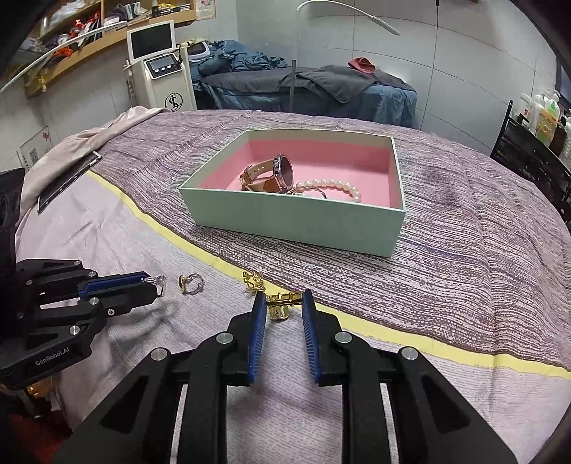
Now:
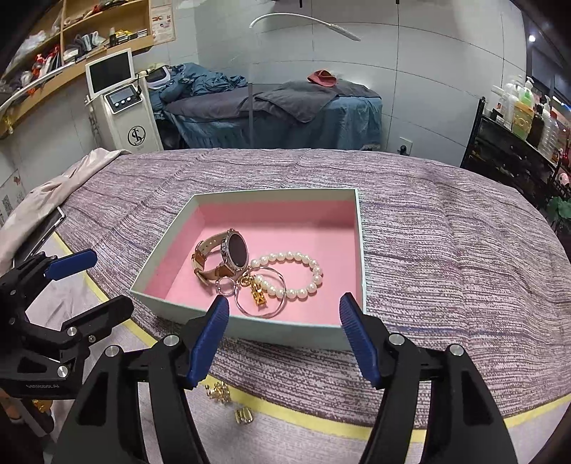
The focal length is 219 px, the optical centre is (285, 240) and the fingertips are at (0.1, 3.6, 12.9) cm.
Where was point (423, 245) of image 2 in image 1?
[447, 194]
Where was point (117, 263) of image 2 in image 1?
[158, 186]
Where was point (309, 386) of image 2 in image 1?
[347, 284]
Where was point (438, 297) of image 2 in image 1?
[461, 233]
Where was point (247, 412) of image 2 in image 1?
[282, 309]
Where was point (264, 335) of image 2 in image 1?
[308, 228]
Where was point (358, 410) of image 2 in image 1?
[395, 313]
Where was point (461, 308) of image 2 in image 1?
[482, 246]
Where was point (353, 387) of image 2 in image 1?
[389, 290]
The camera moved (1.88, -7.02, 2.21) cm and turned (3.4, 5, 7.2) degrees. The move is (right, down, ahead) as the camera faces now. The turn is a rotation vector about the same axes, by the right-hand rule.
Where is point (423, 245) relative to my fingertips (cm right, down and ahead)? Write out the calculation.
Match in image 1: (447, 194)
Lens distortion: too large to triangulate
Depth by eye ≈ 20.3 cm
Right of the camera ≈ 14.9 cm
Down from the camera ≈ 0.6 cm
From the fingertips = (right, down, depth) - fingertips = (14.9, 0.6, 20.3) - (0.1, 3.6, 12.9) = (14.8, -3.0, 7.4) cm
Between the fingers? no
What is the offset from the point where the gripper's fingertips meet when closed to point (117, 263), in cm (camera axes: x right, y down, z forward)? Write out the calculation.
Match in image 1: (158, 186)
Lens distortion: too large to triangulate
Depth by eye ≈ 24.1 cm
Right of the camera ≈ -23.7 cm
Down from the camera ≈ 3.2 cm
From the fingertips = (right, down, depth) - fingertips = (-23.7, 3.2, 24.1) - (0.1, 3.6, 12.9) = (-23.8, -0.4, 11.2) cm
Between the fingers? no
